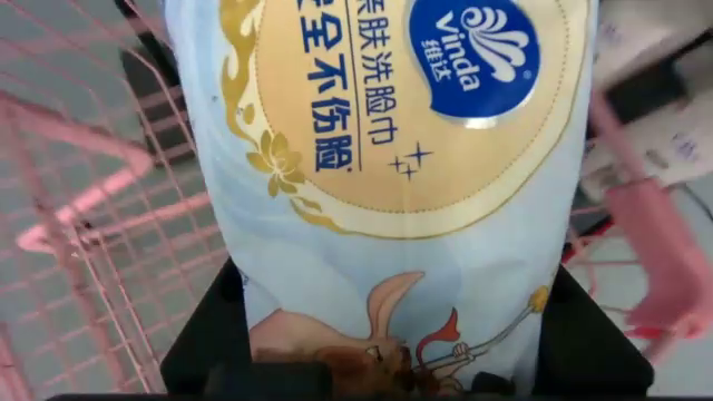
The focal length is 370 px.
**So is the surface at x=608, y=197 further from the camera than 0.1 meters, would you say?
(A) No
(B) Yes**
(B)

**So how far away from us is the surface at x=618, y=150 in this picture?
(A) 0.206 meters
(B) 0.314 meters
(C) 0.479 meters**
(A)

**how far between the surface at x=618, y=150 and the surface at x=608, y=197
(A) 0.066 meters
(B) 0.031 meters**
(B)

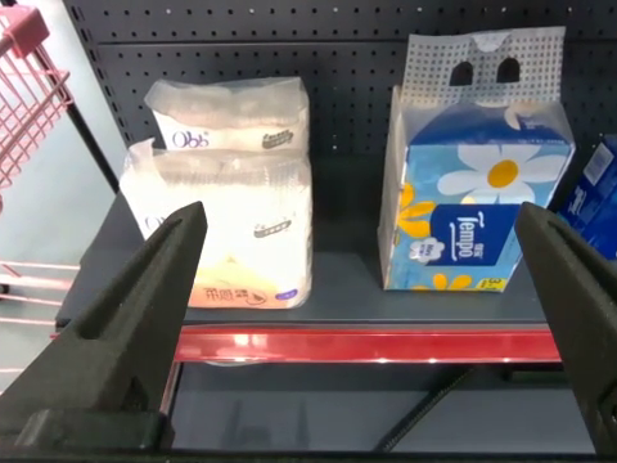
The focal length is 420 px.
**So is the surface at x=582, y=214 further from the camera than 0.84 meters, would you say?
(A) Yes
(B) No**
(B)

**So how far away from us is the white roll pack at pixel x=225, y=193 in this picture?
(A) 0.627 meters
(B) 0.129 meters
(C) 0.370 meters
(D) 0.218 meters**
(C)

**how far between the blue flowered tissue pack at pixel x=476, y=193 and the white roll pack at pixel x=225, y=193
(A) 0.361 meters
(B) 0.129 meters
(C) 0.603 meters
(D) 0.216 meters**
(D)

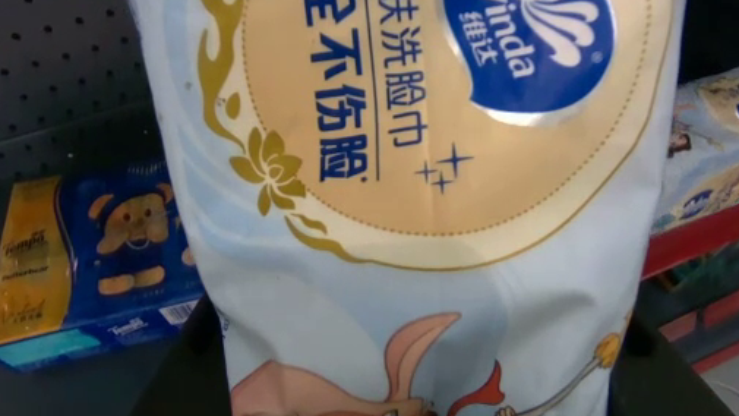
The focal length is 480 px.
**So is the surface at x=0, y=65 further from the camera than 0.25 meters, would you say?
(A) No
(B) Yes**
(B)

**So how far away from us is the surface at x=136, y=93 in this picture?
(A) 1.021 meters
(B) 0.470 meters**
(B)

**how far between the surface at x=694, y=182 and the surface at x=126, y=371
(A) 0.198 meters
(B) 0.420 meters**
(B)

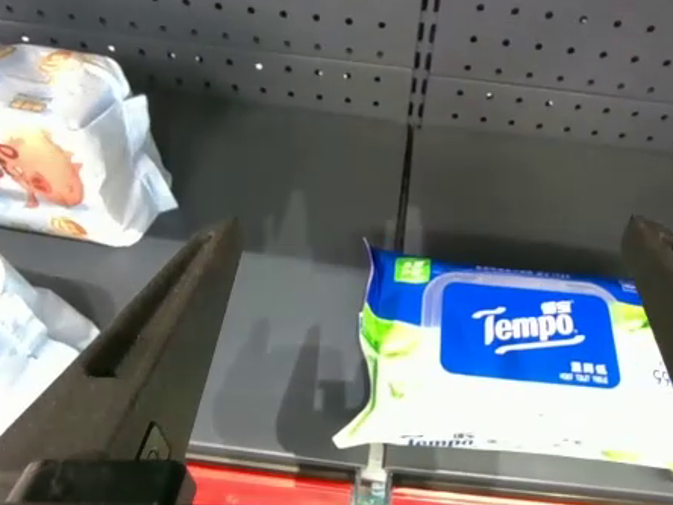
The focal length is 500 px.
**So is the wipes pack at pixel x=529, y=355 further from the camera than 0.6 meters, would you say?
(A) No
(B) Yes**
(A)

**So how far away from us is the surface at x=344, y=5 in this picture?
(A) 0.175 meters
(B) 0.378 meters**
(B)

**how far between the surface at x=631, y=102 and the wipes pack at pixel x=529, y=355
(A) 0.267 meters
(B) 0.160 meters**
(A)

